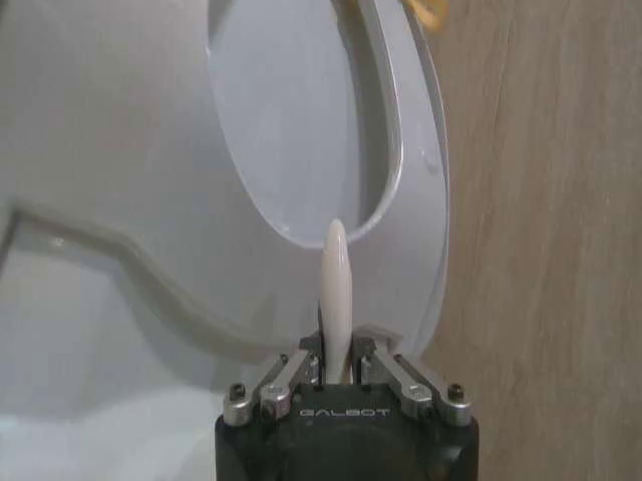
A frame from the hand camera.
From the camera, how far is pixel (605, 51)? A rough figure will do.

57 centimeters

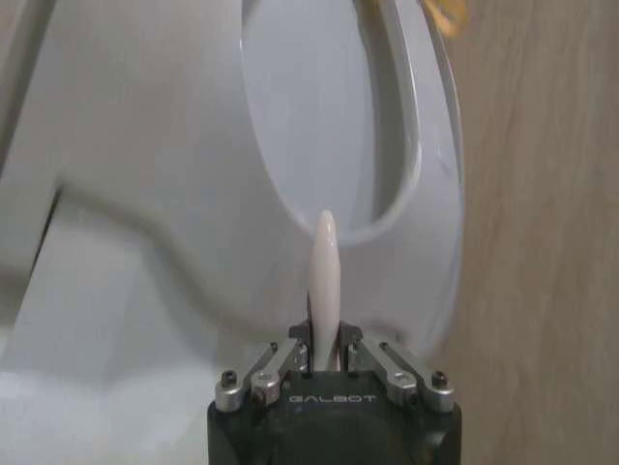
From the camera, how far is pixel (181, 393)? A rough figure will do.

24 centimeters

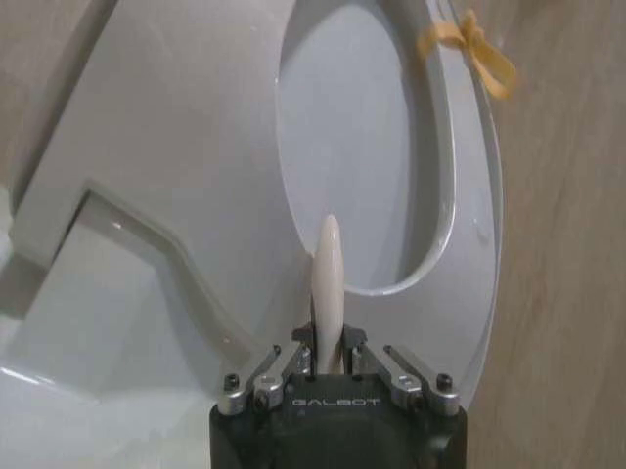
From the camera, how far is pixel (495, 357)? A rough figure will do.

61 centimeters

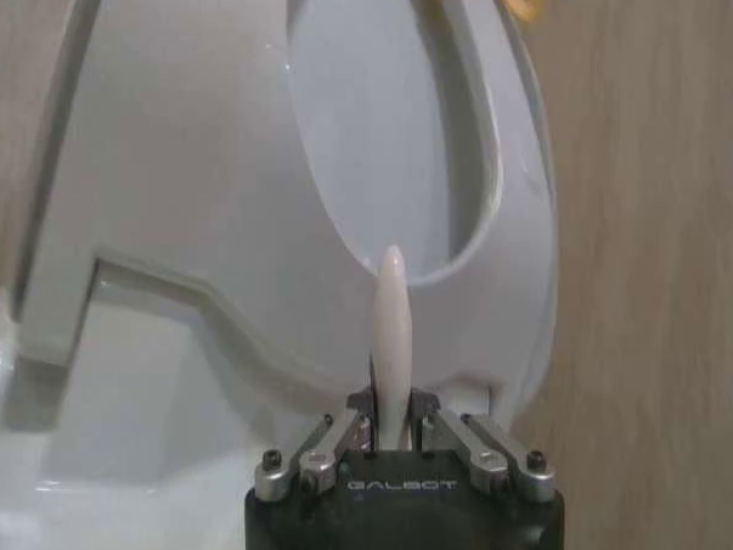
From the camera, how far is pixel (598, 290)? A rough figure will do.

63 centimeters

